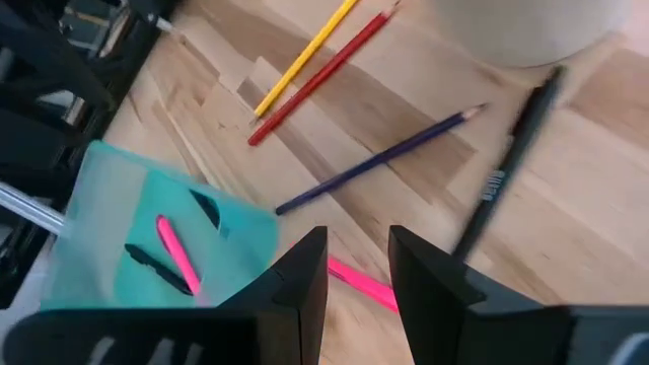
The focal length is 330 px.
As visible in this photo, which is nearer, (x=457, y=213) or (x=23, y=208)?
(x=457, y=213)

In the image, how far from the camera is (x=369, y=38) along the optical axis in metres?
0.259

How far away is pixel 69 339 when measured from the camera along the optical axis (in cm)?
3.4

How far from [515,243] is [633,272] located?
0.048 m

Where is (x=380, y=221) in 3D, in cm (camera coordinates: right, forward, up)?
(3.4, 22.5, -2.6)

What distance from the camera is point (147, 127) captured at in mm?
434

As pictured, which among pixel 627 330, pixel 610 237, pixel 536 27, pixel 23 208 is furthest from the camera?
pixel 23 208

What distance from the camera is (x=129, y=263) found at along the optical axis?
390 millimetres

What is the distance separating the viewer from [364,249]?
0.747 feet

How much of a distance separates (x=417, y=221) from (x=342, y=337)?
9.5 cm

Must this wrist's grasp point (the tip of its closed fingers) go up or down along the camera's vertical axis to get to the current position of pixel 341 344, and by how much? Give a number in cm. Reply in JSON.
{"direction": "down", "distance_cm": 9.1}

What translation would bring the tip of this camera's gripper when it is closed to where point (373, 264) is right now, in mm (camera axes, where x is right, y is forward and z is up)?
(19, 113, -36)

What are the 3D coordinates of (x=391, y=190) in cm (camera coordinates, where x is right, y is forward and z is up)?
(4.2, 22.5, -0.5)

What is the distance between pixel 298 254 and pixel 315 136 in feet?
0.650

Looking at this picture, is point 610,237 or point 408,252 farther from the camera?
point 610,237

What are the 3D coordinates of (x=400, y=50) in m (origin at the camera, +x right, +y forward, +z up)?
(0.051, 0.242, 0.098)

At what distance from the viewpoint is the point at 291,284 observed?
0.216 ft

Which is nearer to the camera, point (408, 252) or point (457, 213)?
point (408, 252)

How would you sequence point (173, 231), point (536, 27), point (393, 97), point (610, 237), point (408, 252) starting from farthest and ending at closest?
point (173, 231) → point (393, 97) → point (536, 27) → point (610, 237) → point (408, 252)

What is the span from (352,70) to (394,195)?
4.30 inches

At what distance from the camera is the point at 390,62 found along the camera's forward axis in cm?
24.4

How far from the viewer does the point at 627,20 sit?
0.557 ft

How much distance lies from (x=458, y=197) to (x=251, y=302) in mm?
169

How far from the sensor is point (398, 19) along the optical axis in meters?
0.248

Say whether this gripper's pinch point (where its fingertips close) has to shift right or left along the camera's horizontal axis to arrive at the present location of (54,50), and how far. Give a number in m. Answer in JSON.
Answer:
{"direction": "left", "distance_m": 0.122}

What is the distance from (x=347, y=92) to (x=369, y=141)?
0.158 feet

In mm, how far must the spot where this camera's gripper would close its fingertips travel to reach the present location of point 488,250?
111
